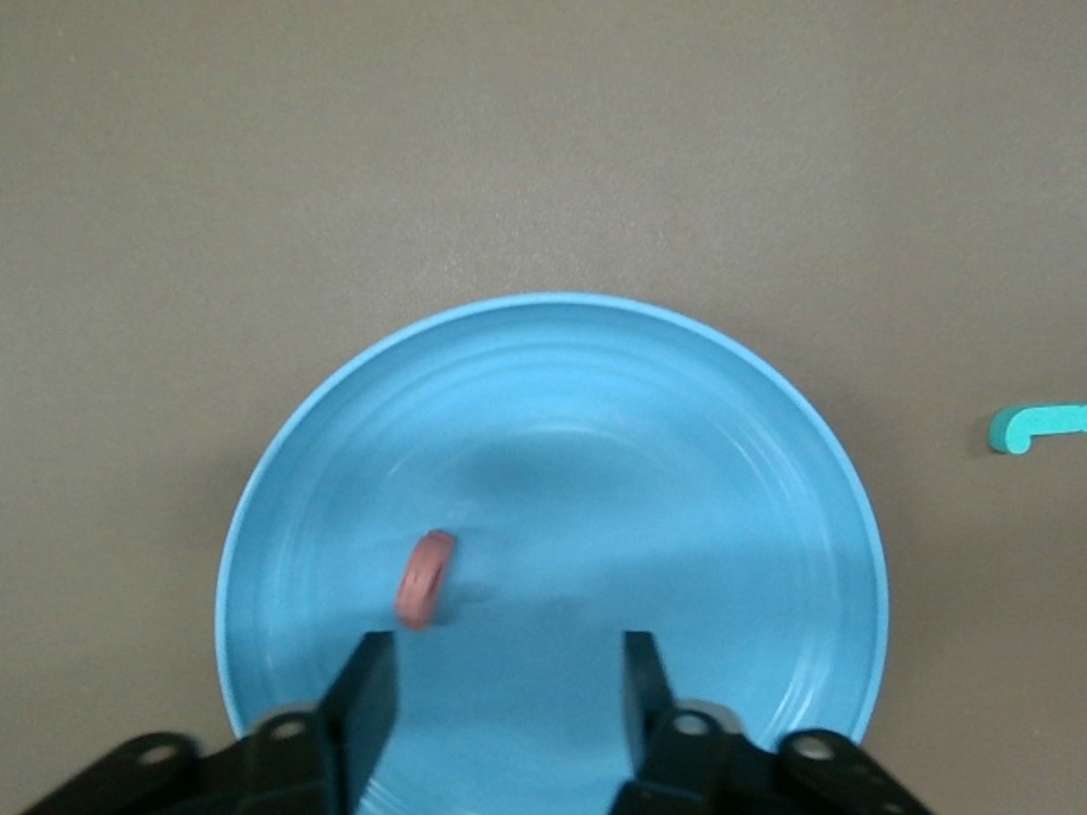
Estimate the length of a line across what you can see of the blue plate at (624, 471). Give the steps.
True size ~ 18.9 cm
Opposite edges: (225, 554), (880, 554)
Apparent size = 880 - 225 = 655 px
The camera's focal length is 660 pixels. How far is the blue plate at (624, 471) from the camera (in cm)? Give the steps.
Distance = focal length * true size / apparent size = 660 * 18.9 / 655 = 19.0 cm
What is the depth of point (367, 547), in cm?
20.6
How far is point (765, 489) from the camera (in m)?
0.206
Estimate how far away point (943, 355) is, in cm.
21.6
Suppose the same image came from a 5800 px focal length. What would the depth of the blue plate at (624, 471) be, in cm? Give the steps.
Distance = focal length * true size / apparent size = 5800 * 18.9 / 655 = 167.4 cm
